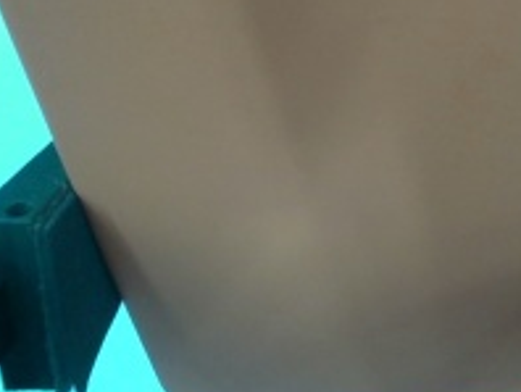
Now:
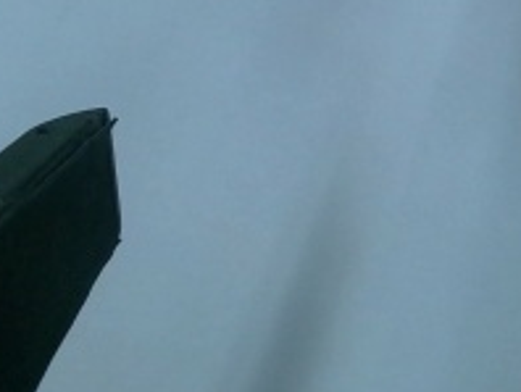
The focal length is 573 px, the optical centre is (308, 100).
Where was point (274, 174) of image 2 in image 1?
hidden
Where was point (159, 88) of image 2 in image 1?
hidden
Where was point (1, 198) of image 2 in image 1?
on the gripper
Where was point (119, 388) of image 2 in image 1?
out of view
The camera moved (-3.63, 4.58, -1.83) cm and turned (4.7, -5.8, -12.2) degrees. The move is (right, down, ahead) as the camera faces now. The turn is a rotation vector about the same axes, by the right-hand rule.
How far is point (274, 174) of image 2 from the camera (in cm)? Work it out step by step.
Same point in image 1: hidden, so can't triangulate
Estimated depth: about 20.2 cm
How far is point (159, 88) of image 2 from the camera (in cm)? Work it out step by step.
Same point in image 1: hidden, so can't triangulate
Estimated depth: about 22.5 cm
